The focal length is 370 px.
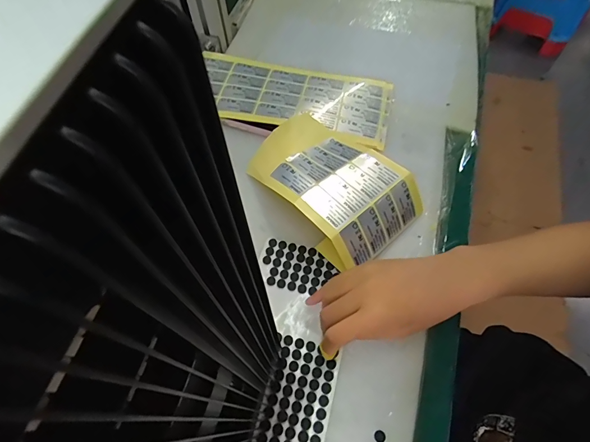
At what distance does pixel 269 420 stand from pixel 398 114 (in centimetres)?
40.5

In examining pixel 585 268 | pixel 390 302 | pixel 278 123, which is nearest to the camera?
pixel 390 302

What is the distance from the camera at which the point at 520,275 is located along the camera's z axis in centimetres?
35.1

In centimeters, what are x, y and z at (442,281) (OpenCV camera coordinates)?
(13.5, 5.6, 33.5)

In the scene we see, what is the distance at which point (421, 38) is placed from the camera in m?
0.643

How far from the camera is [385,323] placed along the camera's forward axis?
31.6cm

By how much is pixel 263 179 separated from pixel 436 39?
422 mm

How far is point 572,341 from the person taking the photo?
1.058m

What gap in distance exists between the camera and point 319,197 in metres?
0.386

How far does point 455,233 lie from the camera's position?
425mm

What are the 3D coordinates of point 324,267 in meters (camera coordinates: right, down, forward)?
(0.033, 0.051, 0.400)

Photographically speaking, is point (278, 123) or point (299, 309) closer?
point (299, 309)

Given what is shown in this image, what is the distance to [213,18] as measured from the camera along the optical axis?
1.752 feet

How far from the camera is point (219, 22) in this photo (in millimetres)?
542

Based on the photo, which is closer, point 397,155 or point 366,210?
point 366,210

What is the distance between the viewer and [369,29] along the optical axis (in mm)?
740

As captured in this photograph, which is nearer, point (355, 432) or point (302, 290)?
point (355, 432)

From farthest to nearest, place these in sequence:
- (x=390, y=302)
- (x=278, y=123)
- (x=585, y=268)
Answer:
1. (x=278, y=123)
2. (x=585, y=268)
3. (x=390, y=302)

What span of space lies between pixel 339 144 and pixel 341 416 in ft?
0.965

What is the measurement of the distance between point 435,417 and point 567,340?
38.95 inches

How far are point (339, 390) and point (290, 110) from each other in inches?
13.58

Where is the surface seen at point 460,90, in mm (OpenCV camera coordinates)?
(281, -222, 622)

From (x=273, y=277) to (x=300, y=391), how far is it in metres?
0.116
